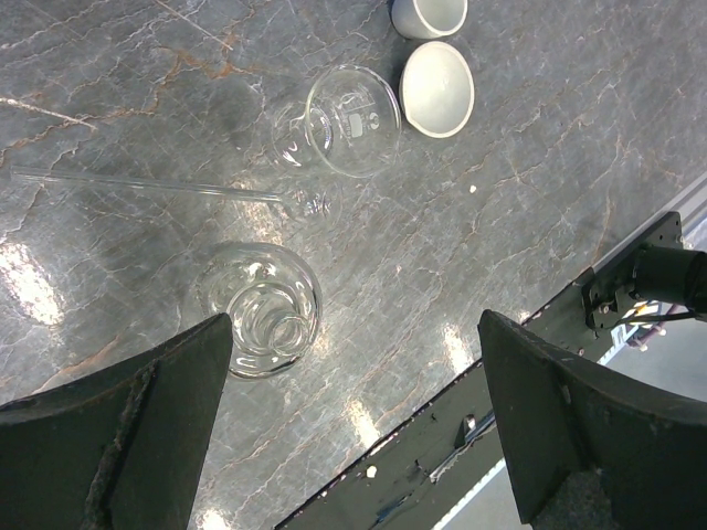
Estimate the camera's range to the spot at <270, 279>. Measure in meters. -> 0.29 meters
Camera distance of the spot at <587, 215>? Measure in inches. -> 18 inches
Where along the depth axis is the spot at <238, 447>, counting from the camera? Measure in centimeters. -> 29 centimeters
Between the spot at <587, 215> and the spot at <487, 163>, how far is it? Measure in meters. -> 0.16 meters
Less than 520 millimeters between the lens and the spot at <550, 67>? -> yes
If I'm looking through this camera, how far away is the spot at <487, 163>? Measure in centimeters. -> 37 centimeters
